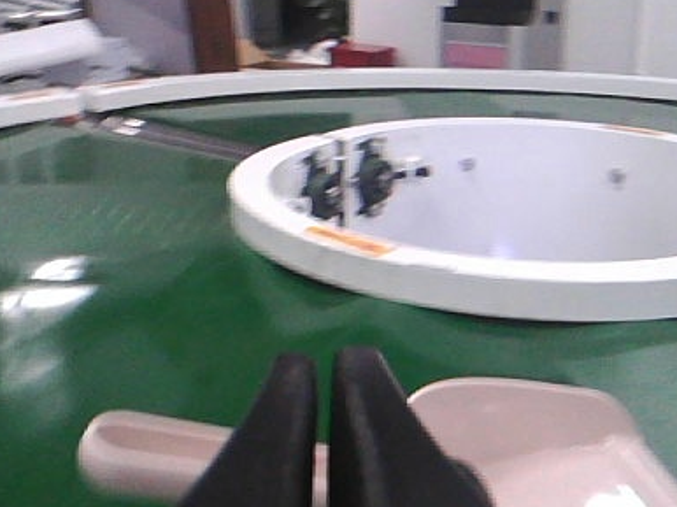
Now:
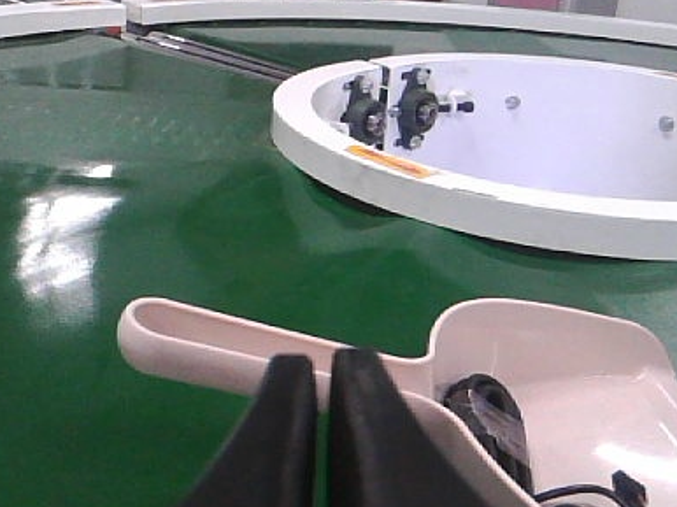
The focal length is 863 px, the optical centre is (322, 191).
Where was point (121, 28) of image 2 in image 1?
[76, 118]
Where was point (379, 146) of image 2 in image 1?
[340, 218]
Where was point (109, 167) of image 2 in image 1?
[71, 264]
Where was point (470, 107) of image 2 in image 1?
[427, 172]
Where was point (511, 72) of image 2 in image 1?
[463, 135]
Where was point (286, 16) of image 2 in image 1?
[241, 92]
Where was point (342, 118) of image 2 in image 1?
[302, 193]
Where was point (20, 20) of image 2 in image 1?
out of view
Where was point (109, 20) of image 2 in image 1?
[63, 110]
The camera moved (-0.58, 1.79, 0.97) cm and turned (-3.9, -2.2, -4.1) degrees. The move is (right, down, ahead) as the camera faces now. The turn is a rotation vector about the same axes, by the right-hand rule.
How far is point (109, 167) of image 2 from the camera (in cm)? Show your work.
Same point in image 1: (71, 264)
Lens distortion: small
Corrected for the turn = (71, 264) rotated by (3.9, 2.2, 4.1) degrees = (105, 188)
Shift in y = 188 - 167 = 21 px
Pixels from centre = 188 - 191 = -3 px
Depth = (focal length × move down - pixels from centre × move ahead) / shift = (863 × 1.79 - (-3) × 0.97) / 21 = (1544.77 - (-2.91)) / 21 = 1547.68 / 21 = 73.7 cm
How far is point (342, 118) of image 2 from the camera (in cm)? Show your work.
Same point in image 1: (302, 193)
Lens distortion: small
Corrected for the turn = (302, 193) rotated by (3.9, 2.2, 4.1) degrees = (337, 134)
Shift in y = 134 - 118 = 16 px
Pixels from centre = 134 - 191 = -57 px
Depth = (focal length × move down - pixels from centre × move ahead) / shift = (863 × 1.79 - (-57) × 0.97) / 16 = (1544.77 - (-55.29)) / 16 = 1600.06 / 16 = 100.0 cm
